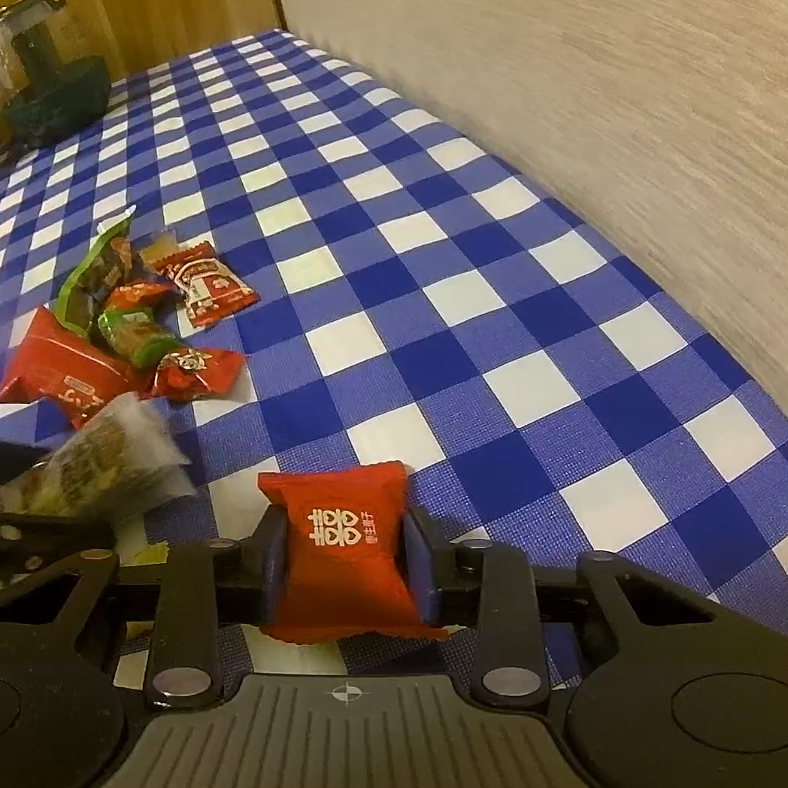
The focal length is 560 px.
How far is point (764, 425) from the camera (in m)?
0.163
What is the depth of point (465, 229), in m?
0.263
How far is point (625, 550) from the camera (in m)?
0.152
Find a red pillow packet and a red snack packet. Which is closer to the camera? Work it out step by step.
Red pillow packet: pixel (53, 365), depth ~ 21.0 cm
Red snack packet: pixel (345, 586), depth ~ 11.7 cm
Compare the depths: 11.7 < 21.0
Closer to the camera: red snack packet
